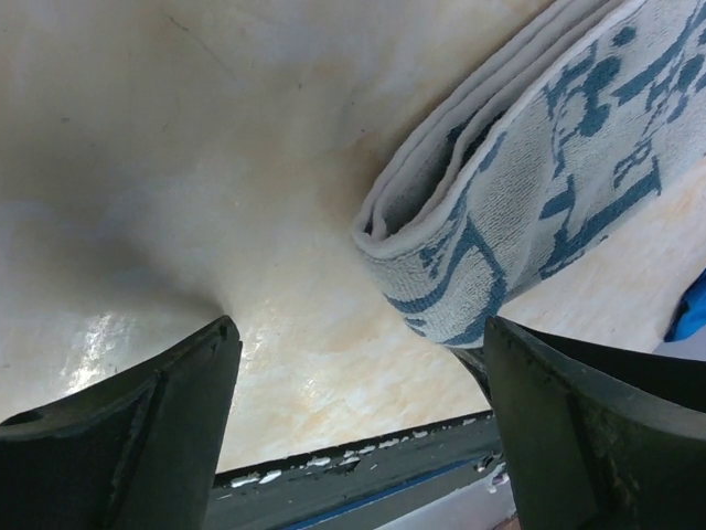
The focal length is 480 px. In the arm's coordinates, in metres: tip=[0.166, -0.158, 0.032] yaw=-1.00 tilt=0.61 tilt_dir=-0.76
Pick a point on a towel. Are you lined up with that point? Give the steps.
Towel: pixel (613, 93)
Where the gripper would land if lowered straight down: (317, 279)
Gap right in the picture: about 0.111 m
Gap up in the picture: about 0.047 m
Picture right, in the arm's axes = (cos(yaw), sin(yaw)) = (cos(-1.00), sin(-1.00)) = (0.540, -0.841)
Picture up, in the arm's axes = (-sin(yaw), cos(yaw)) = (0.841, 0.540)
Move = gap right * picture right + gap up * picture up = 0.111 * (0.540, -0.841) + 0.047 * (0.841, 0.540) = (0.099, -0.068) m
Goal = tip + move = (0.166, -0.158) + (0.099, -0.068) = (0.265, -0.226) m
Length of the move = sqrt(0.099^2 + (-0.068)^2) = 0.120 m
Lined up (within 0.02 m)? 0.120 >= 0.02, so no
